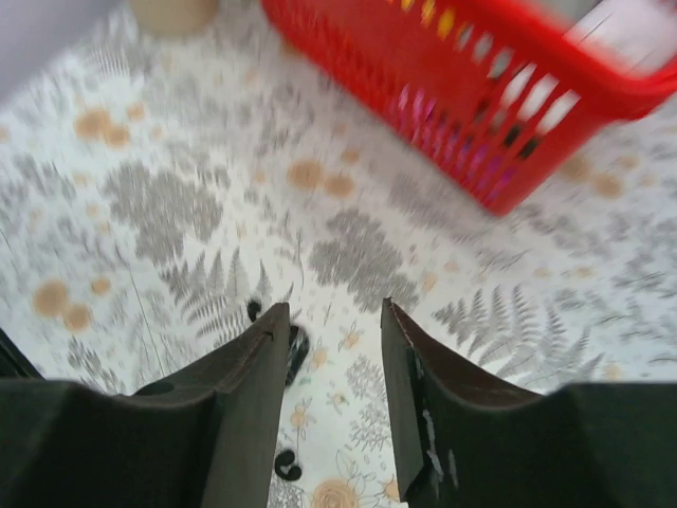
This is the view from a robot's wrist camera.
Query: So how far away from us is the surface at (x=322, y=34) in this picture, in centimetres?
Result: approx. 42.3 cm
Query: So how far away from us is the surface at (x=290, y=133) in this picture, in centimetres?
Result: approx. 48.3 cm
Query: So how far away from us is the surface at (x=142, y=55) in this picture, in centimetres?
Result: approx. 53.8 cm
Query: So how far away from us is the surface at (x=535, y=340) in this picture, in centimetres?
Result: approx. 39.0 cm
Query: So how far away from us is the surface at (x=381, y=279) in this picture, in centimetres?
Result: approx. 42.0 cm
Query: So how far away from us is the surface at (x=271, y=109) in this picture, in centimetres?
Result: approx. 49.6 cm
